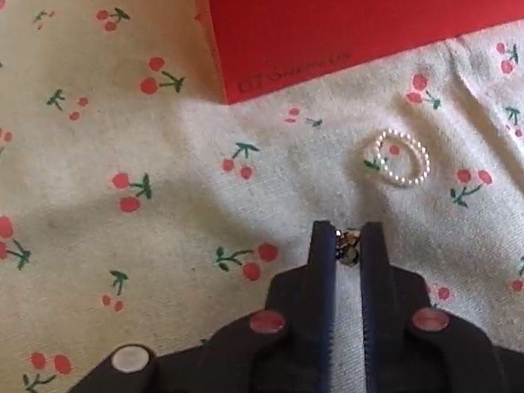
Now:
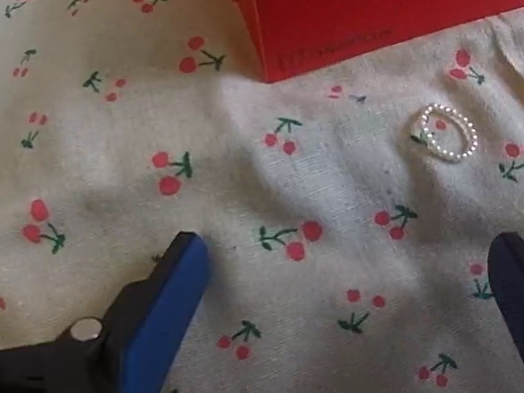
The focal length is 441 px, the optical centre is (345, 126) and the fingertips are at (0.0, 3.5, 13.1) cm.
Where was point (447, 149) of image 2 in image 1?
[399, 175]
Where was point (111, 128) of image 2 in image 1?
[73, 147]
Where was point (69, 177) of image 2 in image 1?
[33, 195]
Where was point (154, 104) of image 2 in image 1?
[115, 125]
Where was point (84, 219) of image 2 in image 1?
[48, 237]
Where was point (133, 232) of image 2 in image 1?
[95, 249]
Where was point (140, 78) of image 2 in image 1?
[102, 98]
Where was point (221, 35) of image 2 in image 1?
[183, 55]
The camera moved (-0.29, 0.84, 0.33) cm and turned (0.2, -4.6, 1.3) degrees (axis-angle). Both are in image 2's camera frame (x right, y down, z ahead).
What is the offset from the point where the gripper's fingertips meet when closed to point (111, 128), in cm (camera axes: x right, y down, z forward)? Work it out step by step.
In image 1: (73, 147)
Lens distortion: too large to triangulate
Depth ≈ 12.2 cm
Right of the camera ≈ -7.2 cm
Down from the camera ≈ 0.1 cm
From the fingertips = (right, down, depth) - fingertips = (-7.2, 0.1, 12.2) - (0.0, 3.5, 13.1) = (-7.2, -3.4, -0.9) cm
Between the fingers? no
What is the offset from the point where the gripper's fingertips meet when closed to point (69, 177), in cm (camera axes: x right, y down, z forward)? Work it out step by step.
In image 1: (33, 195)
Lens distortion: too large to triangulate
Depth ≈ 11.3 cm
Right of the camera ≈ -8.3 cm
Down from the camera ≈ 1.5 cm
From the fingertips = (right, down, depth) - fingertips = (-8.3, 1.5, 11.3) - (0.0, 3.5, 13.1) = (-8.3, -2.0, -1.8) cm
Between the fingers? no
